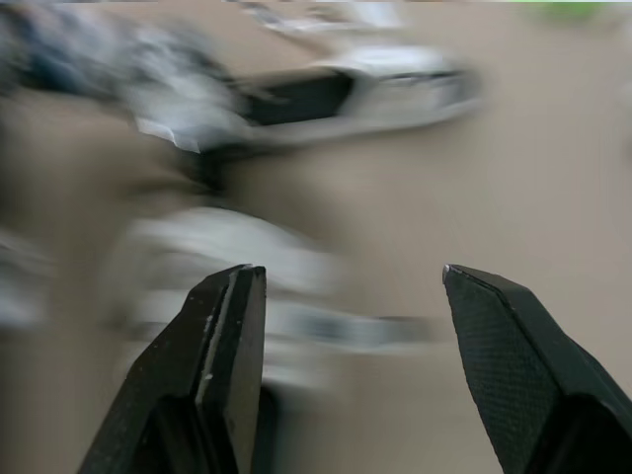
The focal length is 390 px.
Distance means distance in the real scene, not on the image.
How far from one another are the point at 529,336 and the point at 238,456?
5.3 cm

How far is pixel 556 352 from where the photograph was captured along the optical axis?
0.063 meters

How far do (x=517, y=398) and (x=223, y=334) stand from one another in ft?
0.174

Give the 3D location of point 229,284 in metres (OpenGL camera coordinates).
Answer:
(-0.018, -0.010, -0.081)

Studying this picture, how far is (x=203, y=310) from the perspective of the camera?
0.072 m

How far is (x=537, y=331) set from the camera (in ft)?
0.219

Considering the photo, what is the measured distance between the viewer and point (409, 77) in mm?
376

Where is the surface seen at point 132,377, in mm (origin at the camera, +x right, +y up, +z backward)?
(-29, -22, -61)

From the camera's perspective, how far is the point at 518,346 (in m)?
0.068

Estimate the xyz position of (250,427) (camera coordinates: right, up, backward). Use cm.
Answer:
(-1.3, -3.6, -7.3)

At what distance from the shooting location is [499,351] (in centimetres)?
7.5

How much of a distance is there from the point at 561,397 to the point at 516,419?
1.3 centimetres

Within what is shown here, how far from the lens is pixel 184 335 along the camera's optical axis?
0.218ft

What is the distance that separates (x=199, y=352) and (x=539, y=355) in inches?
2.18

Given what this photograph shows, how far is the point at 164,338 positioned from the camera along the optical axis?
67mm

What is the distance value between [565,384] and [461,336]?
0.038m

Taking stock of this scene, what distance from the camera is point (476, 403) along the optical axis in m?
0.085
